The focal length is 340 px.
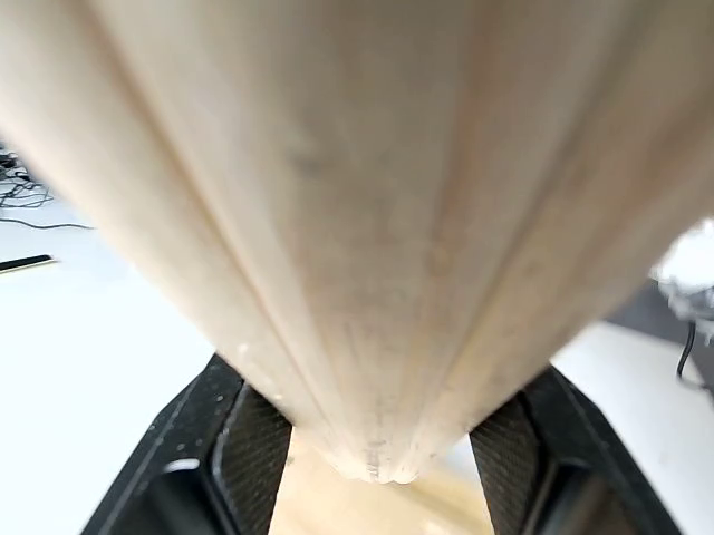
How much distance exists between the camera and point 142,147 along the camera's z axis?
38 millimetres

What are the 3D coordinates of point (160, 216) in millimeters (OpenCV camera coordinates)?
(-26, -9, 42)

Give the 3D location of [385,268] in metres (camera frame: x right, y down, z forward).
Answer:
(0.002, -0.003, 0.044)

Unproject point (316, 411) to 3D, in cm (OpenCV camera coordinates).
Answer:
(-1.1, 2.5, 6.9)

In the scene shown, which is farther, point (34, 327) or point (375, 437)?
point (34, 327)

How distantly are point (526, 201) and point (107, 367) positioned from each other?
0.425 meters

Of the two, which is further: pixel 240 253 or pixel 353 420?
pixel 353 420

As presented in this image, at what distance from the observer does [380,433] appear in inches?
2.78

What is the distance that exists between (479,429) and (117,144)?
7.9cm

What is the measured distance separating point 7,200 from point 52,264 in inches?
16.43

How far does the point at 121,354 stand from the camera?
0.362m

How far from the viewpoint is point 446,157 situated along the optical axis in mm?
39

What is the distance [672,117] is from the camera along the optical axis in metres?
0.037

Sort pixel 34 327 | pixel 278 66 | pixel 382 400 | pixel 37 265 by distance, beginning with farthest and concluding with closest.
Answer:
1. pixel 37 265
2. pixel 34 327
3. pixel 382 400
4. pixel 278 66

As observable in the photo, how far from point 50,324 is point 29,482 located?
8.80 inches

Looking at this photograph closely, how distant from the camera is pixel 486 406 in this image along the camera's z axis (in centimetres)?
6.6

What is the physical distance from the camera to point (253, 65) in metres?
0.034

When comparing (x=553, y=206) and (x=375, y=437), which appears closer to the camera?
(x=553, y=206)

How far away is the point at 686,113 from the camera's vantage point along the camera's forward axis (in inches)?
1.46

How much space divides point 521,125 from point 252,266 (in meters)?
0.036

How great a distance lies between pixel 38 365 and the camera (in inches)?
13.12

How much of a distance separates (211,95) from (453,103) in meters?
0.026

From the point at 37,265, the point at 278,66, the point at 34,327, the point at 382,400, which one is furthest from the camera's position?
the point at 37,265
